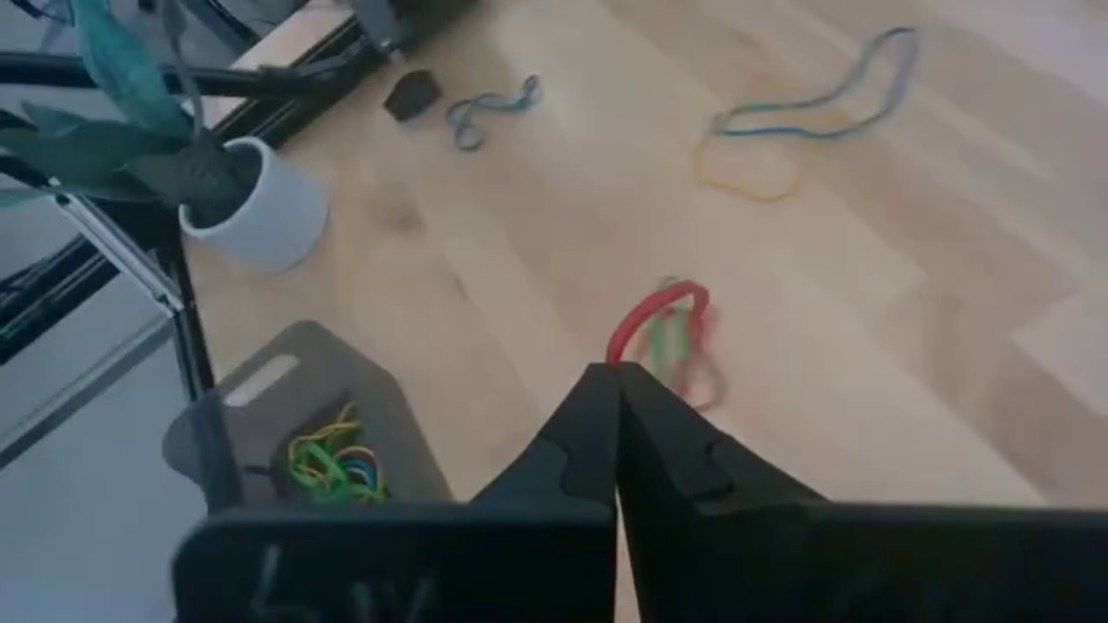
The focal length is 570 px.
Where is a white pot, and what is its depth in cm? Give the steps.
Pixel: (267, 236)
Opposite edges: (227, 253), (290, 166)
Size in the image = sqrt((290 - 227)**2 + (253 - 166)**2) = 107 px
Physical size ~ 8.9 cm
Distance = focal length * physical size / size in the image = 570 * 8.9 / 107 = 47.4 cm
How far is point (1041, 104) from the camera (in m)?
0.33
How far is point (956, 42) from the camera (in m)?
0.37
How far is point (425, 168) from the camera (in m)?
0.49
